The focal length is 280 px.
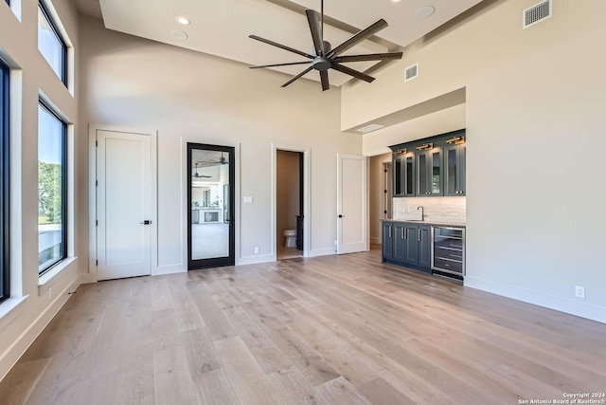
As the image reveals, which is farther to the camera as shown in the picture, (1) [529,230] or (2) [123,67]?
(2) [123,67]

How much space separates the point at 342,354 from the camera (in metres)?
2.37

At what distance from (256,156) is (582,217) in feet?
16.6

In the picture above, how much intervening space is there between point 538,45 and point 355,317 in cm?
400

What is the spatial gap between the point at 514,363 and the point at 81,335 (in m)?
3.87

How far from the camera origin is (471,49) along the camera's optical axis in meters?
4.16

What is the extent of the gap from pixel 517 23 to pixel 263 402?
508 centimetres

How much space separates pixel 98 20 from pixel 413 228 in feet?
21.2

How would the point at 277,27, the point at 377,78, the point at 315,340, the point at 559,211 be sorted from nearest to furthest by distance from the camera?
the point at 315,340, the point at 559,211, the point at 277,27, the point at 377,78

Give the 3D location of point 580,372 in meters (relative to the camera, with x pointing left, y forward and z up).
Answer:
(-2.10, 2.11, -1.28)

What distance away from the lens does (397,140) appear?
632 centimetres

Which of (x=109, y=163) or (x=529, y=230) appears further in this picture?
(x=109, y=163)

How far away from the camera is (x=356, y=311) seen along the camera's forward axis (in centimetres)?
329

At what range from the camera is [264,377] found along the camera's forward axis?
2.06 meters

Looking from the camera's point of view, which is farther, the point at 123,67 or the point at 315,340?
the point at 123,67

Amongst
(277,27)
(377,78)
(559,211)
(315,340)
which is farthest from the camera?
(377,78)

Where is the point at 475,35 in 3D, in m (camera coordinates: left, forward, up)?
(-2.54, 4.10, 2.45)

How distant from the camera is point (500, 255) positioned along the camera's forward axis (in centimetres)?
387

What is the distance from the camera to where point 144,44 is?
15.8 ft

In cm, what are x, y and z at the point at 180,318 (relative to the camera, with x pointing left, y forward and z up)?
(137, 313, -129)

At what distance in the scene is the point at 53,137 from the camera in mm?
3590

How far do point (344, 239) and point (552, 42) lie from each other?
4.97 m

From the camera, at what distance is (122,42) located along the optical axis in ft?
15.3
